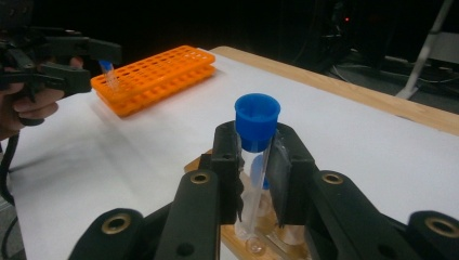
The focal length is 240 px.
Check which of the blue cap located at x=257, y=107 and the orange tube rack is farther from the camera.
The orange tube rack.
Give me the longest visible dimension of the blue cap located at x=257, y=107.
21mm.
How wide does the blue cap located at x=257, y=107 measure?
14mm.
